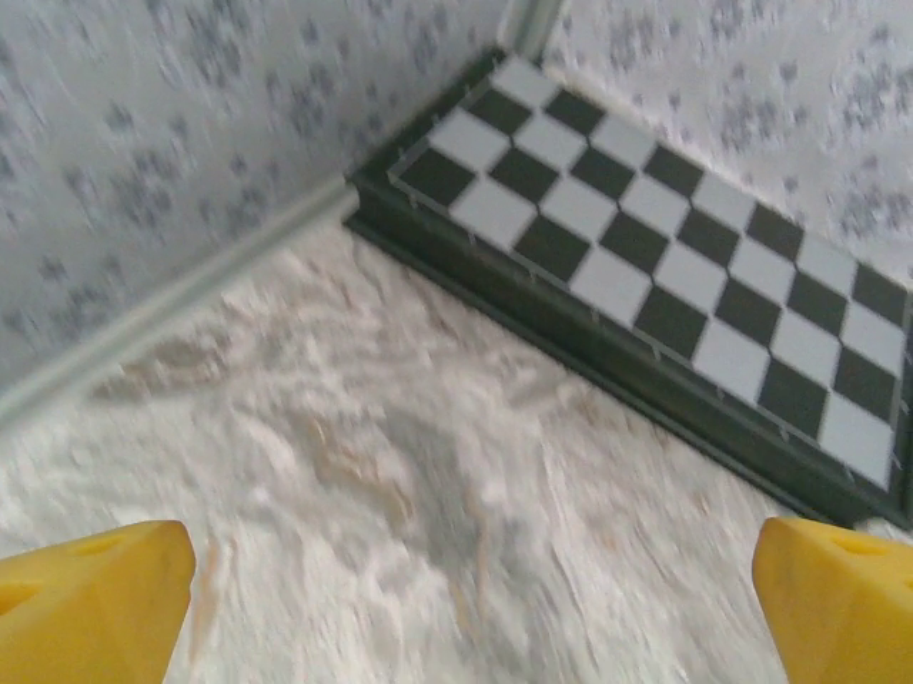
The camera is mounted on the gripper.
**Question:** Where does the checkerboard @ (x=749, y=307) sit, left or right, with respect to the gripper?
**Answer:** Hmm, right.

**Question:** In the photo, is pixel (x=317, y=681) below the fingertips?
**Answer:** Yes.

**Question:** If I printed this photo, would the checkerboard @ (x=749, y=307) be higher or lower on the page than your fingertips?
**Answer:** The checkerboard @ (x=749, y=307) is higher in the photo.

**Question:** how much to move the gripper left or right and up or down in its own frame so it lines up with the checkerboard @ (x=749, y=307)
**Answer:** It's 16.9 cm right and 5.4 cm down in the gripper's frame.

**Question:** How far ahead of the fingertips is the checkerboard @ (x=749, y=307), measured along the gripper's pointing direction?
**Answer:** About 24.7 cm, forward only.

